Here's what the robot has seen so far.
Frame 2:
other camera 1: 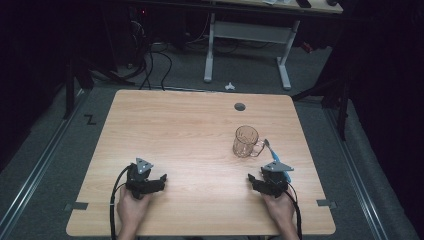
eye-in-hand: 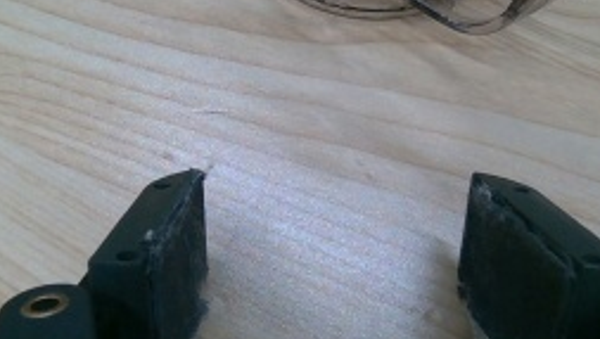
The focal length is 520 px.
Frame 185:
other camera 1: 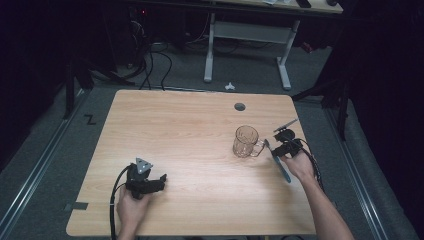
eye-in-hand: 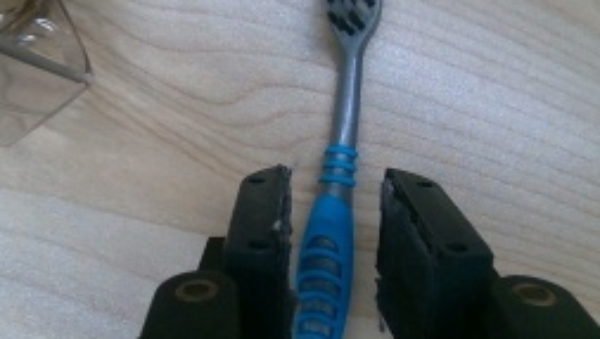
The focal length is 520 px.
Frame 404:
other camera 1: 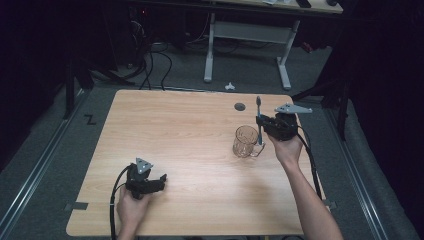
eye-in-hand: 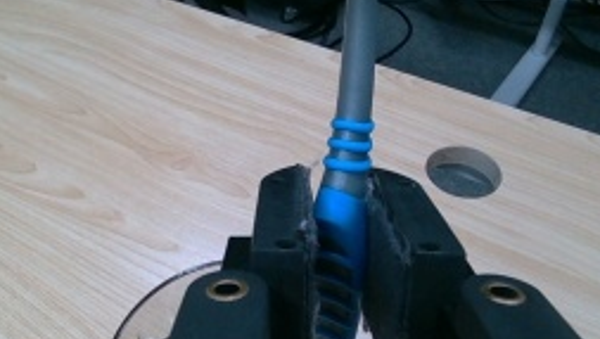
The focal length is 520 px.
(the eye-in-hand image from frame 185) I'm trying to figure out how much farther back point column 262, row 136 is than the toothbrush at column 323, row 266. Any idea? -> 3.3 cm.
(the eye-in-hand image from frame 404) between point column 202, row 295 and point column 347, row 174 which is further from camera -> Point column 347, row 174.
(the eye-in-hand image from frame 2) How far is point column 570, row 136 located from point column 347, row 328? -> 7.4 cm.
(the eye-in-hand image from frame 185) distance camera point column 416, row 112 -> 13.1 cm.
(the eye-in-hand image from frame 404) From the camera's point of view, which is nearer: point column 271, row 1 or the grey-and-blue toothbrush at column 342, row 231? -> The grey-and-blue toothbrush at column 342, row 231.
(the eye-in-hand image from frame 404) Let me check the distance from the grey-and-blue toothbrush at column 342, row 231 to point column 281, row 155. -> 27.0 cm.
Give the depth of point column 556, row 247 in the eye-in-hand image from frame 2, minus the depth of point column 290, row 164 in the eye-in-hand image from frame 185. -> -5.9 cm.
